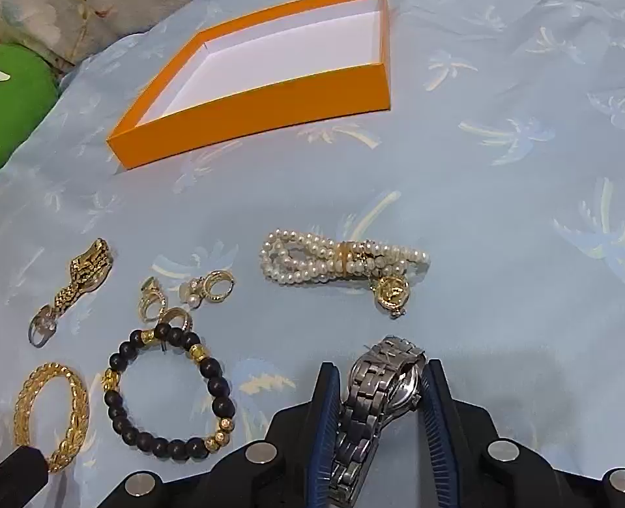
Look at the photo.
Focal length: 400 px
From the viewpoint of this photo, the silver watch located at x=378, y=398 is 0.105m away.
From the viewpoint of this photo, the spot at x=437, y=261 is 0.151m away.
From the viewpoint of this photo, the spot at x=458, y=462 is 0.067m away.
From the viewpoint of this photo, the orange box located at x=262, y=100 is 0.234m away.
